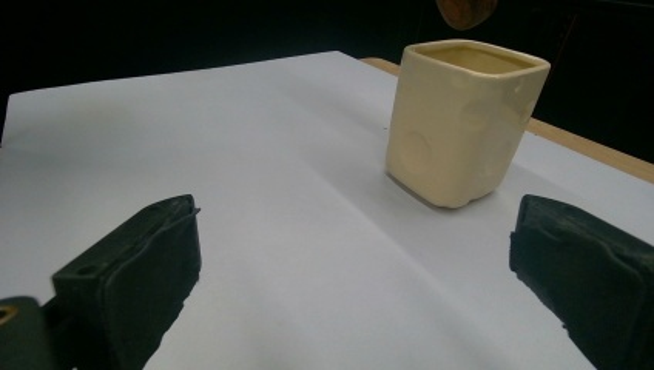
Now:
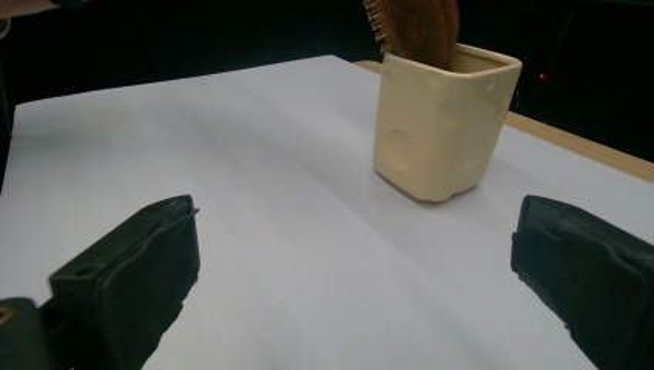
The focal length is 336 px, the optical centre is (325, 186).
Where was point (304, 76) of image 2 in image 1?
[309, 72]
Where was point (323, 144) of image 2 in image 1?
[331, 143]
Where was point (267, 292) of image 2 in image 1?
[276, 304]
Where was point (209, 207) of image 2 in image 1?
[209, 206]
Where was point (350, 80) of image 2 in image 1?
[357, 78]
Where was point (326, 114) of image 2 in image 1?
[333, 113]
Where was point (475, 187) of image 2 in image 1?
[492, 193]
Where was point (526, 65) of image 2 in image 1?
hidden
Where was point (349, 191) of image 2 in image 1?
[360, 195]
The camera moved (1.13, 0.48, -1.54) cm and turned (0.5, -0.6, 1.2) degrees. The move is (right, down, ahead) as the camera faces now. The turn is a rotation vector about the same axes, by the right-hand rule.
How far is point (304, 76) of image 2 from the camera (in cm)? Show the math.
Match in image 1: (309, 72)
Lens distortion: small
Corrected for the turn = (309, 72) rotated by (-0.5, 0.6, -1.2) degrees = (310, 76)
Parallax in x = 310 - 304 = 6 px, too small to triangulate
Depth by eye ~ 54.5 cm
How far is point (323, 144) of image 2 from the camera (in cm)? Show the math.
Match in image 1: (331, 143)
Lens distortion: small
Corrected for the turn = (331, 143) rotated by (-0.5, 0.6, -1.2) degrees = (334, 146)
Parallax in x = 334 - 323 = 11 px
Pixels from centre = 334 - 325 = 9 px
Depth = (focal length * move right - pixels from centre * move ahead) / parallax = (336 * 1.13 - 9 * (-1.54)) / 11 = (379.68 - (-13.86)) / 11 = 393.54 / 11 = 35.8 cm
